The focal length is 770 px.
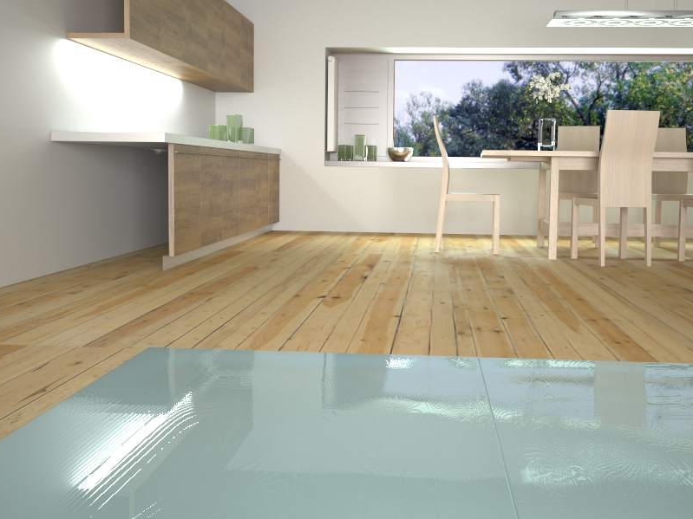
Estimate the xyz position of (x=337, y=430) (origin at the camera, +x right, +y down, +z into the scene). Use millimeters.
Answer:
(-20, 399, 1821)

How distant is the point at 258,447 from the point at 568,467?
66cm

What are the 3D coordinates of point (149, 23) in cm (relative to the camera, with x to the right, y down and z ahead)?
(-121, -145, 473)

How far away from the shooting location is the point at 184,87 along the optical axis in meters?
6.59

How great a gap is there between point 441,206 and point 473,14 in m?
2.48

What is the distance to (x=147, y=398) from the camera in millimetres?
2062

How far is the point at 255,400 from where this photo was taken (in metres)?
2.05

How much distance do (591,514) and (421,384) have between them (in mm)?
861

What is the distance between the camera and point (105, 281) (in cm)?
415

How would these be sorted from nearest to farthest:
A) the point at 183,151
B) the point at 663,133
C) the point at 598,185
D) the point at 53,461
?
the point at 53,461 < the point at 183,151 < the point at 598,185 < the point at 663,133

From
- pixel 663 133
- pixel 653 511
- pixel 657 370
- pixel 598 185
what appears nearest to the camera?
pixel 653 511

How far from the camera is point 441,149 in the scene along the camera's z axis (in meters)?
5.64

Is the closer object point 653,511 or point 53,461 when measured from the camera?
point 653,511

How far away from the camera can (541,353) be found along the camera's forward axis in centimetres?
257

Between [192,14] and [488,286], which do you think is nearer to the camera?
[488,286]

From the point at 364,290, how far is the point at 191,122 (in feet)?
11.6

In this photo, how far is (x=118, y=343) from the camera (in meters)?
2.70

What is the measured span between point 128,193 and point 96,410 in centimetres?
372

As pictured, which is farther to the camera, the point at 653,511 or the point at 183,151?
the point at 183,151

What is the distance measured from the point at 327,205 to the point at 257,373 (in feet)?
17.3

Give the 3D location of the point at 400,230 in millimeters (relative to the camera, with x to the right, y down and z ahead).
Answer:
(525, -288, 7476)

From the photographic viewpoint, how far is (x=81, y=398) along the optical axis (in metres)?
2.07

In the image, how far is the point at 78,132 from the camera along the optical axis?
4325 millimetres
